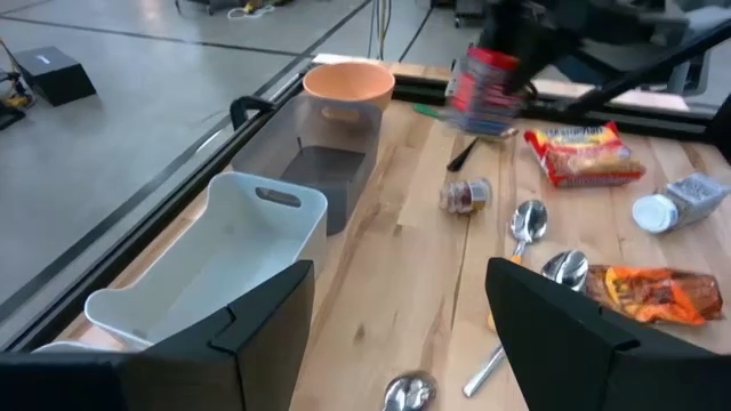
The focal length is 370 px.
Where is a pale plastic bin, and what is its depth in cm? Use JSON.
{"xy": [257, 232], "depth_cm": 43.7}
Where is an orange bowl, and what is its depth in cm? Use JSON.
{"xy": [346, 81], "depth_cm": 67.0}
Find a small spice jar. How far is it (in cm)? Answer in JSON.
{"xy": [465, 195], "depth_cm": 45.9}
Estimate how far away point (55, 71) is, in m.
2.491
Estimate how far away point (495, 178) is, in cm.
53.2
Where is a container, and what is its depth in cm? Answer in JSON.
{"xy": [689, 199], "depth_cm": 43.3}
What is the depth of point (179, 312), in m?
0.371
